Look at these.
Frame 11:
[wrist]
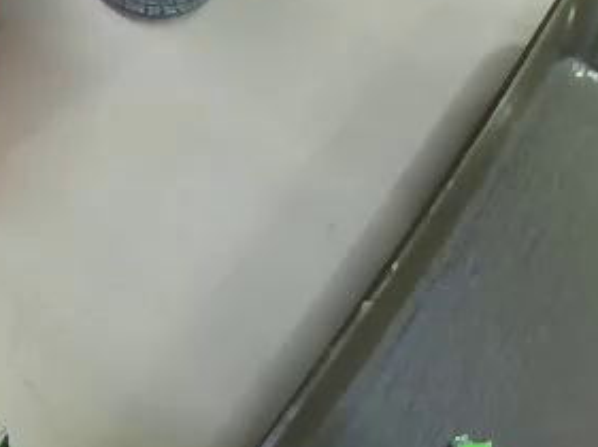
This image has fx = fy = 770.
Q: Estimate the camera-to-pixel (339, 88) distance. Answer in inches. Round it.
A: 11
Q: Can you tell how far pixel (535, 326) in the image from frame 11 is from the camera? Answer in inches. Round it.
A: 11
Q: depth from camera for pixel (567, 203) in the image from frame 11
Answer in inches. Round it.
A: 11
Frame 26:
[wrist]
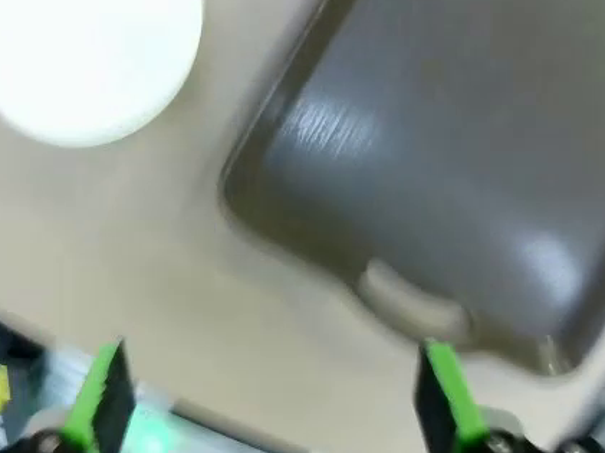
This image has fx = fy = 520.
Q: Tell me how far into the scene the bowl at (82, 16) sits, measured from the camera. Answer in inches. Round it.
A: 8
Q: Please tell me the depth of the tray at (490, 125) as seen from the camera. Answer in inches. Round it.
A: 12
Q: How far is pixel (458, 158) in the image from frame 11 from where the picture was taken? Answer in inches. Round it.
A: 10
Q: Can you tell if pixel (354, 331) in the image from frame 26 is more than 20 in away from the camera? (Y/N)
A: N
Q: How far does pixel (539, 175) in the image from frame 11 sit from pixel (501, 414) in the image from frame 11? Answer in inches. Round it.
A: 4
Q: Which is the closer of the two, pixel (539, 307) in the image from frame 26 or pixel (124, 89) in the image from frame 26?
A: pixel (124, 89) in the image from frame 26
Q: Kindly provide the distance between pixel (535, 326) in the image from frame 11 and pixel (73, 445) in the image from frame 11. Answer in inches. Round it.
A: 7
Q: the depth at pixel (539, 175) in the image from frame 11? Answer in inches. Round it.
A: 11
